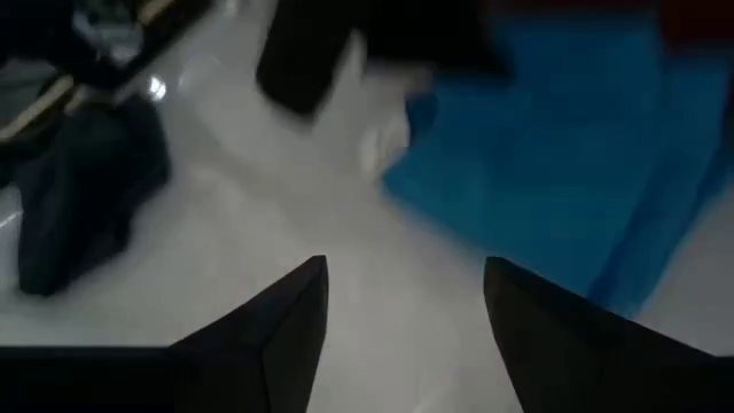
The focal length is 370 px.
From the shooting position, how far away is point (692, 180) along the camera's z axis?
192mm

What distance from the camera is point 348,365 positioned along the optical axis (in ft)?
0.720

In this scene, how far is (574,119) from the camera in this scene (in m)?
0.232

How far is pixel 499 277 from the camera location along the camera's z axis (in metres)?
0.093

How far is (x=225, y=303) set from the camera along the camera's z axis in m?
0.271

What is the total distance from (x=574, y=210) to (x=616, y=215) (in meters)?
0.020

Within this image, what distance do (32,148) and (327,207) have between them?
1.433 ft

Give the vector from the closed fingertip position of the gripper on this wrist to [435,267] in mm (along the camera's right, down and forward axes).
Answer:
(29, 18, 117)

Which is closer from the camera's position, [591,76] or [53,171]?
[591,76]

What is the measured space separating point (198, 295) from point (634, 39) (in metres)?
0.353

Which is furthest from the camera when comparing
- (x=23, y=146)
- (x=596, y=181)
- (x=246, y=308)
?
(x=23, y=146)

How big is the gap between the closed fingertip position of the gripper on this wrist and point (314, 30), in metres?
0.086

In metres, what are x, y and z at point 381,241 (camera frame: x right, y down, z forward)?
(0.008, 0.022, 0.248)

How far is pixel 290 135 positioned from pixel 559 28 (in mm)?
223

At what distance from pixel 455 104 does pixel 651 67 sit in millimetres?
120

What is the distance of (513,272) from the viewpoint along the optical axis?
0.305ft

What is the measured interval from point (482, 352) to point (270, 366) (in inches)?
6.39

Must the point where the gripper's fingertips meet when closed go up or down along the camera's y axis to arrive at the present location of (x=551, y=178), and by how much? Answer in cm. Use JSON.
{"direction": "up", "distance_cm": 3.6}

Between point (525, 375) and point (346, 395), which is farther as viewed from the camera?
point (346, 395)

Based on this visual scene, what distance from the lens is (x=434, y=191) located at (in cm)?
24.8

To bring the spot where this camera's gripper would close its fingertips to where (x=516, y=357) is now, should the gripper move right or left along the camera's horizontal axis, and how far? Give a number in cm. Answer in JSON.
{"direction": "right", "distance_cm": 2.3}

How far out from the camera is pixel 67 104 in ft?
1.604

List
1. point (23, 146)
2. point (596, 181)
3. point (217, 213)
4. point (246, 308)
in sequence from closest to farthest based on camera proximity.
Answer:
point (246, 308) → point (596, 181) → point (217, 213) → point (23, 146)

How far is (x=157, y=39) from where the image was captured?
0.511 m

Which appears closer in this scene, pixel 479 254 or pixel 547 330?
pixel 547 330

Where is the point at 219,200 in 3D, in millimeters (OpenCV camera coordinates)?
(-130, -7, 323)

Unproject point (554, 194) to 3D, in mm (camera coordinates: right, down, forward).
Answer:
(108, -8, 216)
